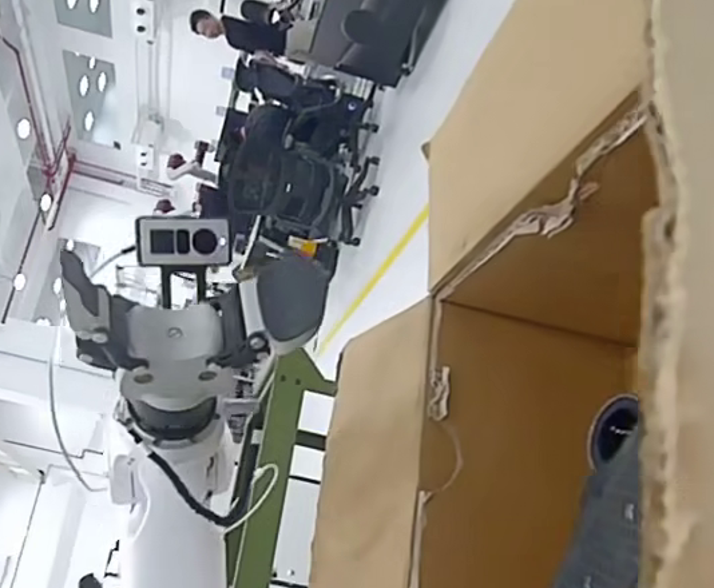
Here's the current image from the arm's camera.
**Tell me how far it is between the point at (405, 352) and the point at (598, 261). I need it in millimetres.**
160 millimetres

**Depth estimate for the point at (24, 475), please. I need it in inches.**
253.9 inches

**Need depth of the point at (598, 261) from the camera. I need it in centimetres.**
39.4 centimetres

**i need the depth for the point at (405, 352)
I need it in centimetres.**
49.6 centimetres

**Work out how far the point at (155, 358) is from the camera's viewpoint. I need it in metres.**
0.365 metres

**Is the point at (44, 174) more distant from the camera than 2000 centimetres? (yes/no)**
no

